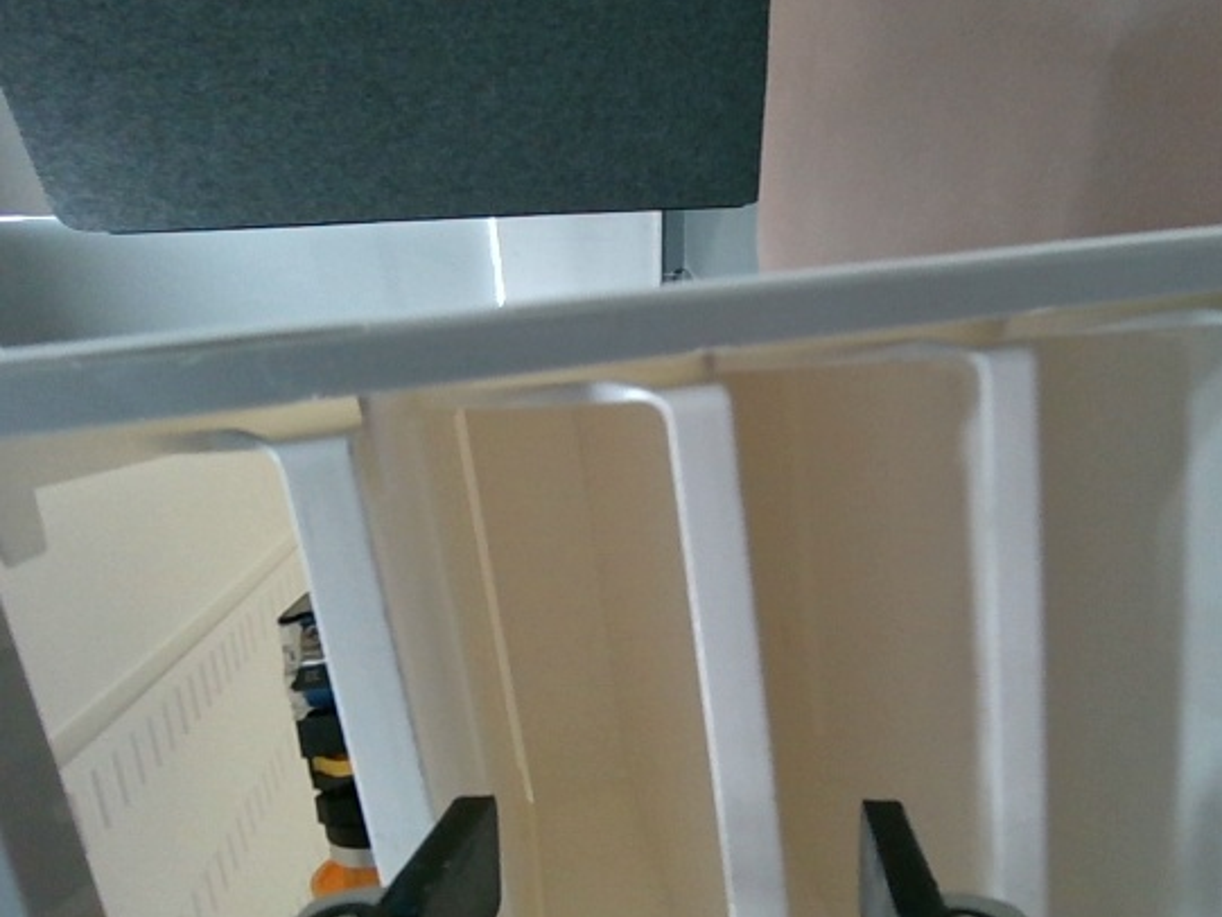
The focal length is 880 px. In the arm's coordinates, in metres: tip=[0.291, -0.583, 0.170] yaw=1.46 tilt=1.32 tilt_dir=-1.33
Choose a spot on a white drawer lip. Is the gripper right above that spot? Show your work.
White drawer lip: at (719, 730)
Spot straight below the gripper: (775, 844)
Offset right in the picture: about -0.011 m
Offset up in the picture: about 0.020 m
Picture right, in the arm's axes = (cos(yaw), sin(yaw)) = (cos(1.46), sin(1.46)) = (0.111, 0.994)
Picture up, in the arm's axes = (-sin(yaw), cos(yaw)) = (-0.994, 0.111)
Move = offset right * picture right + offset up * picture up = -0.011 * (0.111, 0.994) + 0.020 * (-0.994, 0.111) = (-0.021, -0.009) m
New position = tip + move = (0.291, -0.583) + (-0.021, -0.009) = (0.270, -0.592) m
Length of the move = sqrt((-0.021)^2 + (-0.009)^2) = 0.023 m
Lined up (within 0.02 m)? 0.023 >= 0.02, so no
